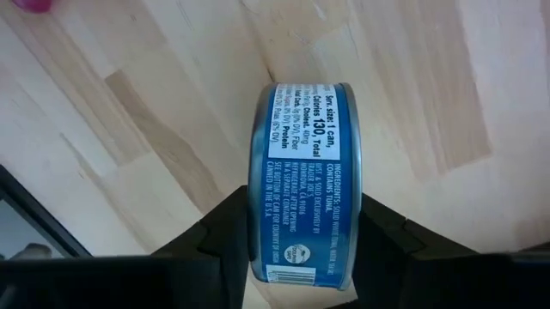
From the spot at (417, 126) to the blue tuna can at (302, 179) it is 10.6 cm.
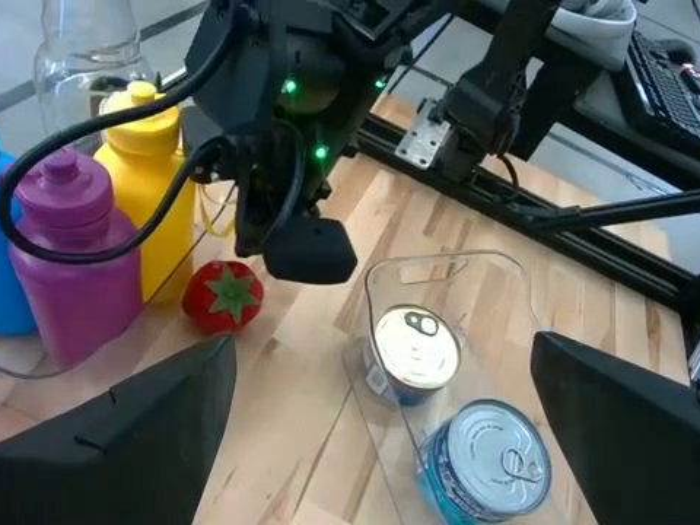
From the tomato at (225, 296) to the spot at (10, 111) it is 187.9 cm.
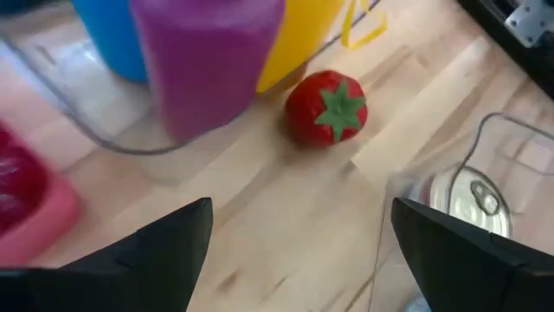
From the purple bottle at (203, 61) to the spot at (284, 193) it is 14.4 cm.
